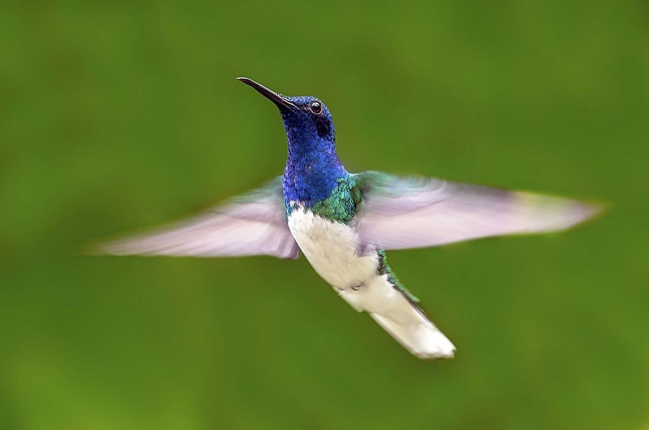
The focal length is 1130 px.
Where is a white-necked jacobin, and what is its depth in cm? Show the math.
Pixel: (355, 221)
Edge pixels: (106, 245), (592, 214)
Apparent span = sqrt((592 - 106)**2 + (245 - 214)**2) = 487 px
Actual span ~ 15.8 cm
Depth = focal length * actual span / apparent span = 1130 * 15.8 / 487 = 36.7 cm
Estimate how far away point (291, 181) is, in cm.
36.8
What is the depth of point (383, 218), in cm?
35.1
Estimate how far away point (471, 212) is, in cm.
32.3
